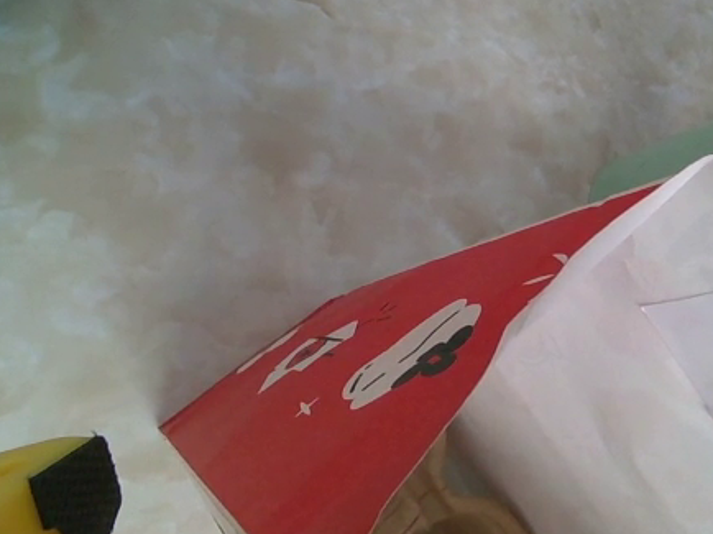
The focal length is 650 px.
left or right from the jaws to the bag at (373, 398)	Left
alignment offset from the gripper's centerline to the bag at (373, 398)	Left: 0.5 in / down: 1.0 in
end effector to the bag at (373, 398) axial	1.8 in
